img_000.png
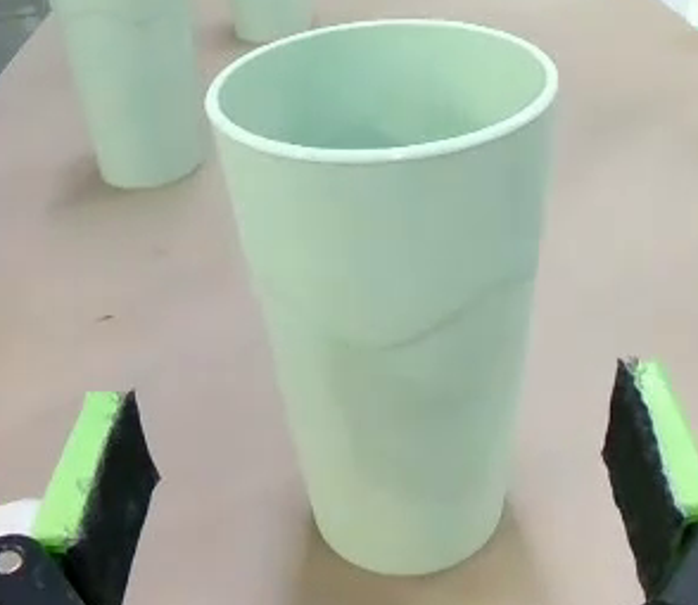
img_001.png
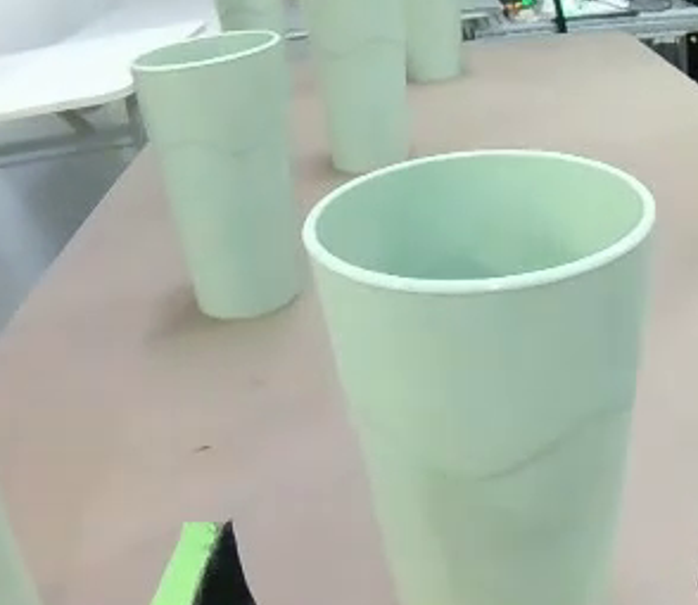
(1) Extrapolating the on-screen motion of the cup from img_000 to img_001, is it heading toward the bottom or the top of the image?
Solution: The bottom.
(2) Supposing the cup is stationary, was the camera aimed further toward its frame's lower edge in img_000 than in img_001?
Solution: Yes.
